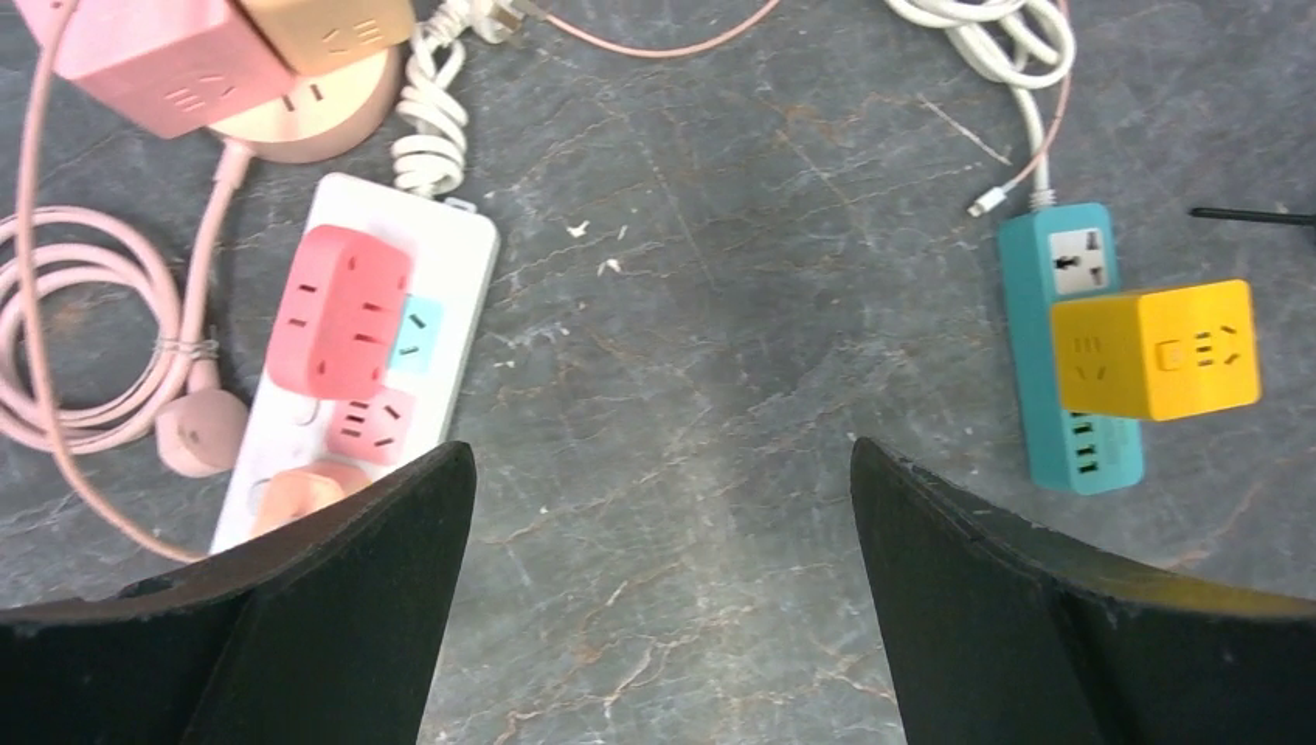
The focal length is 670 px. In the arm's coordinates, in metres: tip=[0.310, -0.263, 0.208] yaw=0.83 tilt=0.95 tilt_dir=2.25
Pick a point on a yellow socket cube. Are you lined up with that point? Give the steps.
Yellow socket cube: pixel (1158, 345)
Going straight down, the gripper lands at: (586, 430)
Gap right in the picture ≈ 0.250 m
Gap up in the picture ≈ 0.038 m
Picture right, in the arm's axes = (cos(yaw), sin(yaw)) = (cos(0.83), sin(0.83)) = (0.675, 0.738)
Picture up, in the arm's axes = (-sin(yaw), cos(yaw)) = (-0.738, 0.675)
Move = gap right × picture right + gap up × picture up = 0.250 × (0.675, 0.738) + 0.038 × (-0.738, 0.675) = (0.141, 0.210) m
New position = tip + move = (0.310, -0.263) + (0.141, 0.210) = (0.451, -0.053) m
Length of the move = √(0.141² + 0.210²) = 0.253 m
Lined up (within 0.02 m)? 0.253 ≥ 0.02, so no
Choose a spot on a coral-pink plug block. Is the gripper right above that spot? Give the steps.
Coral-pink plug block: pixel (166, 58)
Going straight down, the gripper lands at: (586, 430)
Gap right in the picture ≈ -0.155 m
Gap up in the picture ≈ 0.136 m
Picture right, in the arm's axes = (cos(yaw), sin(yaw)) = (cos(0.83), sin(0.83)) = (0.675, 0.738)
Picture up, in the arm's axes = (-sin(yaw), cos(yaw)) = (-0.738, 0.675)
Move = gap right × picture right + gap up × picture up = -0.155 × (0.675, 0.738) + 0.136 × (-0.738, 0.675) = (-0.205, -0.023) m
New position = tip + move = (0.310, -0.263) + (-0.205, -0.023) = (0.105, -0.286) m
Length of the move = √((-0.205)² + (-0.023)²) = 0.206 m
Lined up (within 0.02 m)? 0.206 ≥ 0.02, so no
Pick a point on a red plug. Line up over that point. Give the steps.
Red plug: pixel (345, 294)
Going straight down, the gripper lands at: (586, 430)
Gap right in the picture ≈ -0.095 m
Gap up in the picture ≈ 0.054 m
Picture right, in the arm's axes = (cos(yaw), sin(yaw)) = (cos(0.83), sin(0.83)) = (0.675, 0.738)
Picture up, in the arm's axes = (-sin(yaw), cos(yaw)) = (-0.738, 0.675)
Move = gap right × picture right + gap up × picture up = -0.095 × (0.675, 0.738) + 0.054 × (-0.738, 0.675) = (-0.104, -0.034) m
New position = tip + move = (0.310, -0.263) + (-0.104, -0.034) = (0.206, -0.297) m
Length of the move = √((-0.104)² + (-0.034)²) = 0.109 m
Lined up to begin with (within 0.02 m)? 0.109 ≥ 0.02, so no
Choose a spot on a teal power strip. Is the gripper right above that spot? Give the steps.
Teal power strip: pixel (1057, 241)
Going straight down, the gripper lands at: (586, 430)
Gap right in the picture ≈ 0.250 m
Gap up in the picture ≈ 0.100 m
Picture right, in the arm's axes = (cos(yaw), sin(yaw)) = (cos(0.83), sin(0.83)) = (0.675, 0.738)
Picture up, in the arm's axes = (-sin(yaw), cos(yaw)) = (-0.738, 0.675)
Move = gap right × picture right + gap up × picture up = 0.250 × (0.675, 0.738) + 0.100 × (-0.738, 0.675) = (0.095, 0.252) m
New position = tip + move = (0.310, -0.263) + (0.095, 0.252) = (0.405, -0.011) m
Length of the move = √(0.095² + 0.252²) = 0.269 m
Lined up (within 0.02 m)? 0.269 ≥ 0.02, so no
